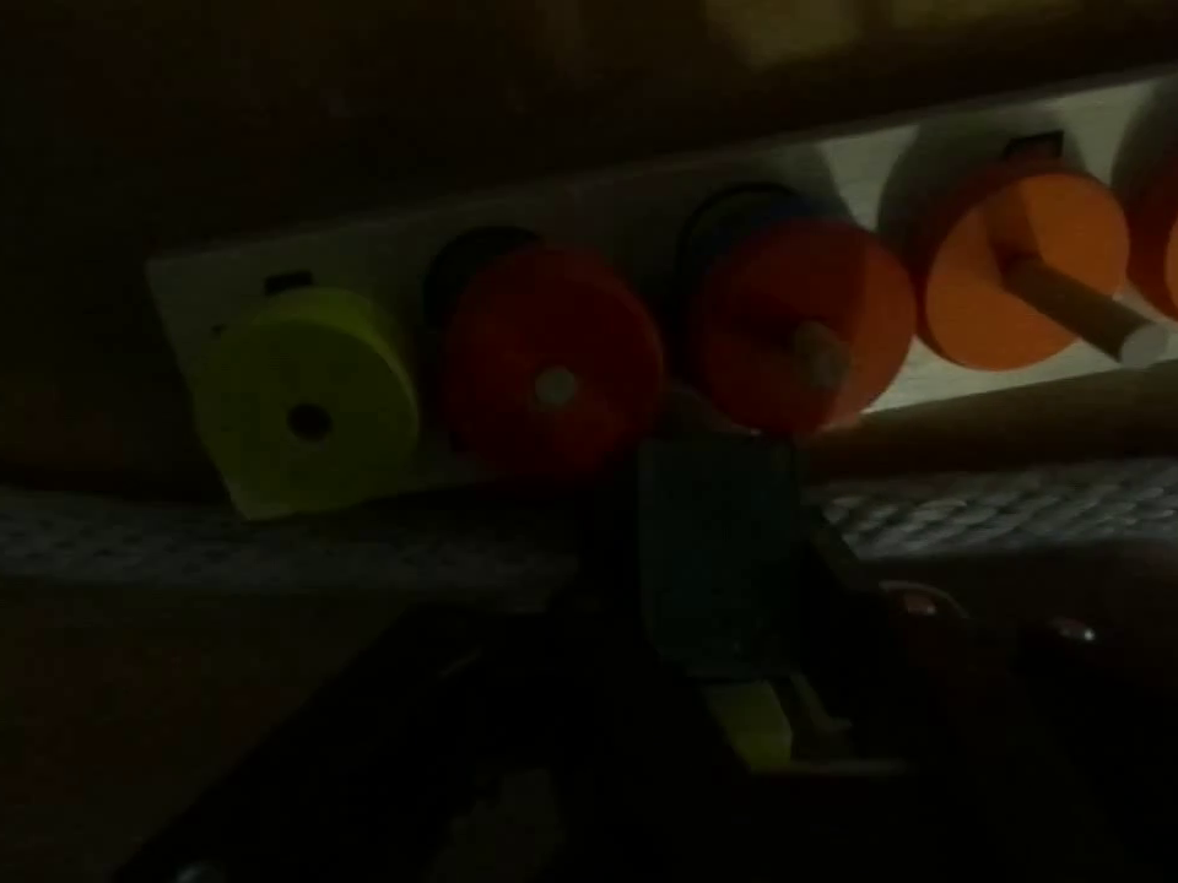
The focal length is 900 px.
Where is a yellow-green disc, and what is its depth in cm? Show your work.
Pixel: (309, 399)
Edges: (275, 294), (335, 507)
Span in the image = sqrt((335 - 275)**2 + (507 - 294)**2) = 221 px
True span ~ 3.7 cm
Depth = focal length * true span / span in the image = 900 * 3.7 / 221 = 15.1 cm
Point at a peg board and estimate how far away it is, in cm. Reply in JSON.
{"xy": [885, 172], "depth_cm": 15.5}
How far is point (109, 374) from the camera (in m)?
0.175
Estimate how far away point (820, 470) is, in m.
0.196
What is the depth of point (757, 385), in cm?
14.8
